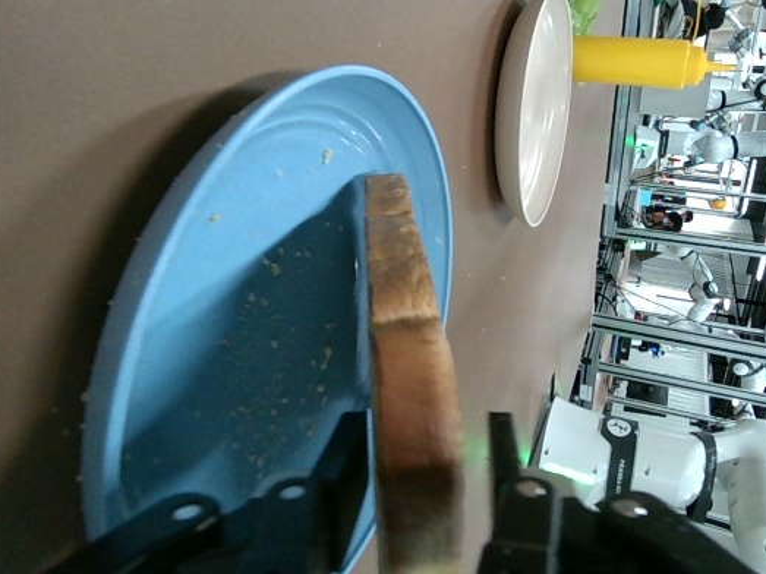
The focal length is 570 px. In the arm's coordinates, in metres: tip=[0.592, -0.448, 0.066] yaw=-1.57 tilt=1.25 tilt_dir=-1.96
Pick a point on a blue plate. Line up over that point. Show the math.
Blue plate: at (232, 362)
Going straight down, the gripper lands at: (239, 393)
Gap right in the image ≈ 0.001 m
Gap up in the image ≈ 0.013 m
Image right, in the arm's axes = (cos(yaw), sin(yaw)) = (cos(-1.57), sin(-1.57)) = (0.001, -1.000)
Image up, in the arm's axes = (-sin(yaw), cos(yaw)) = (1.000, 0.001)
Move = gap right × image right + gap up × image up = 0.001 × (0.001, -1.000) + 0.013 × (1.000, 0.001) = (0.013, -0.001) m
New position = tip + move = (0.592, -0.448) + (0.013, -0.001) = (0.605, -0.449) m
Length of the move = √(0.013² + (-0.001)²) = 0.013 m
Lined up before moving (within 0.02 m)? 0.013 < 0.02, so yes
